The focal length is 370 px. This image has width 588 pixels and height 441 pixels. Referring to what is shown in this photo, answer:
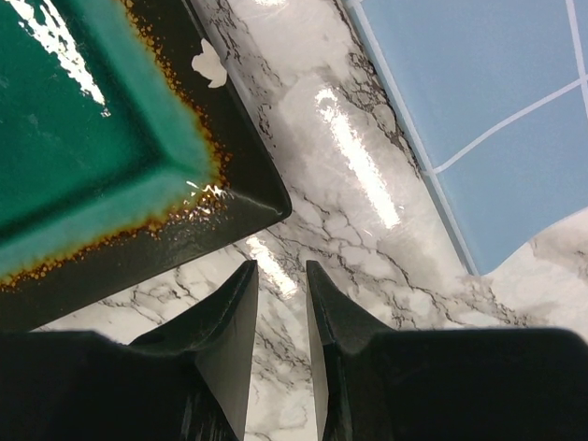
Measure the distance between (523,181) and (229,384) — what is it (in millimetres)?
177

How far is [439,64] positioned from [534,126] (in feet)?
0.198

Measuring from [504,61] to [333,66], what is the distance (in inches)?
3.01

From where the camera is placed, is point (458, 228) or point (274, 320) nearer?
point (458, 228)

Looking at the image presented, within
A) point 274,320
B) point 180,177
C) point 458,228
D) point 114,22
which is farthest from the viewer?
point 274,320

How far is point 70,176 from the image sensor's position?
164 mm

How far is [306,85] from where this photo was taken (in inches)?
6.42

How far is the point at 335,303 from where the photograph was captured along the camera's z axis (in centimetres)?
9.8

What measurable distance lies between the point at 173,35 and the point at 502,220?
179 mm

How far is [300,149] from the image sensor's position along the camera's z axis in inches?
6.92

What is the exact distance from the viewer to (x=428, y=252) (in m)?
0.207

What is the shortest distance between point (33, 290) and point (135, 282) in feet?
0.176

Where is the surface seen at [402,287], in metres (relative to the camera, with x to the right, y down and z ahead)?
(0.064, 0.040, 0.217)

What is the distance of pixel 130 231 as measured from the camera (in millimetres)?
169

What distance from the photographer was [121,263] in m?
0.172

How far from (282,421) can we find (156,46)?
9.91 inches

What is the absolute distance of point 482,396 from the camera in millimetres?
30

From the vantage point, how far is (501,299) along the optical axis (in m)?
0.226

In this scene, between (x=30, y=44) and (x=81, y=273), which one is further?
(x=81, y=273)

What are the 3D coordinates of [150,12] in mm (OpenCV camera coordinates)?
(-51, -73, 129)

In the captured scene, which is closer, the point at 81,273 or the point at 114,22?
the point at 114,22

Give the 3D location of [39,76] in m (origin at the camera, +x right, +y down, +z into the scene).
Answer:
(-0.102, -0.058, 0.146)

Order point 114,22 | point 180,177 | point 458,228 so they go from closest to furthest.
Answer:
point 114,22
point 180,177
point 458,228
